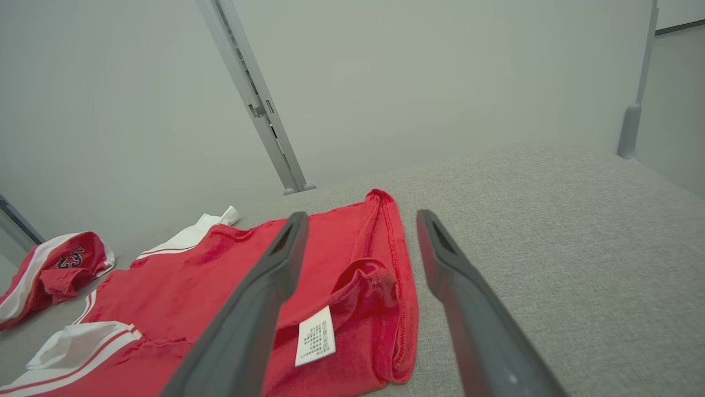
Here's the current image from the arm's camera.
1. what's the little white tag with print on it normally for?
showing care or product info
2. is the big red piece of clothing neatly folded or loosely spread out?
it's loosely spread out with some creases and bunched bits.
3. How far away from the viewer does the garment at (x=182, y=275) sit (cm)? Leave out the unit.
34.1
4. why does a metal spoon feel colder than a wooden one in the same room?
metal conducts heat away from your hand faster than wood does.
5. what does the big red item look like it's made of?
soft fabric
